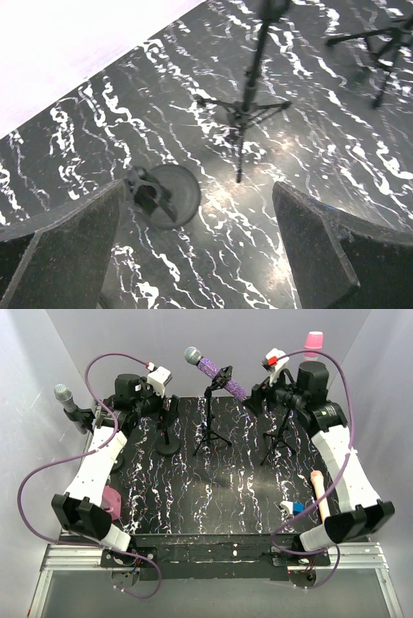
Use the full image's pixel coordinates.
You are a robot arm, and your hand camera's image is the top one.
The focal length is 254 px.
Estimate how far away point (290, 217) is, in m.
0.123
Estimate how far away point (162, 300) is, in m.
0.416
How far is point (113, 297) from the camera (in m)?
0.422
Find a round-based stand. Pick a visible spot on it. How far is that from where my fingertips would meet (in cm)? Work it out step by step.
Where the fingertips would meet: pixel (198, 187), depth ≈ 14.9 cm
Round-based stand: pixel (174, 197), depth ≈ 43.7 cm
Forward = object depth - fingertip depth = 43.7 - 14.9 = 28.8 cm
Right of the fingertips ≈ -4.5 cm
Down from the fingertips ≈ 5.2 cm
Straight-line distance = √(forward² + right² + down²) = √(28.8² + (-4.5)² + 5.2²) = 29.6 cm
